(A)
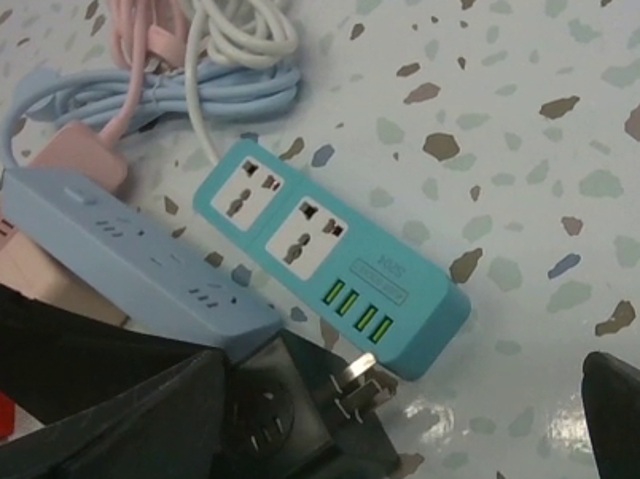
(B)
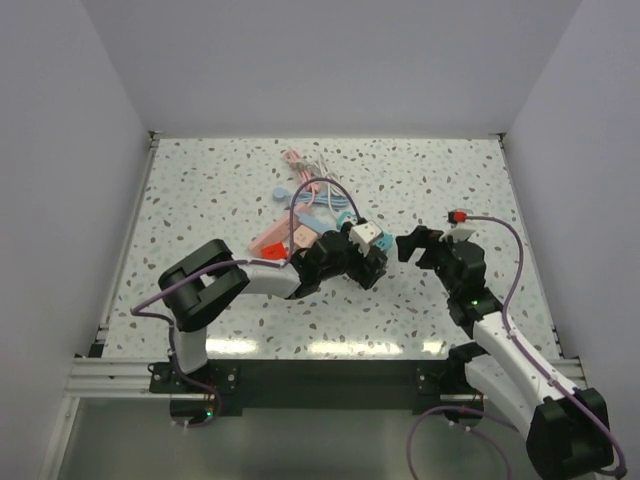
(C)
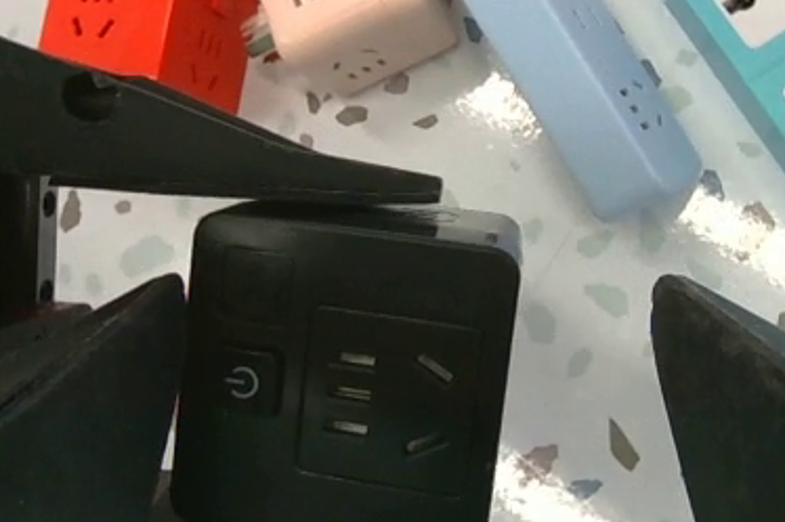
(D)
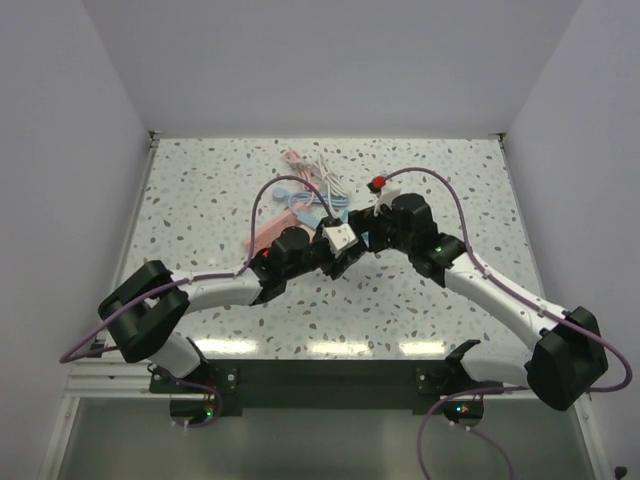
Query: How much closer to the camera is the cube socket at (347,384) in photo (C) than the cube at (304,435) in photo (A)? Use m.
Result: 0.094 meters
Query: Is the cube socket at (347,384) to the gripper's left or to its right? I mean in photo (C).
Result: Left
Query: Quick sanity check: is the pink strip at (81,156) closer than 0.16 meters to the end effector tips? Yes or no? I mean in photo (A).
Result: No
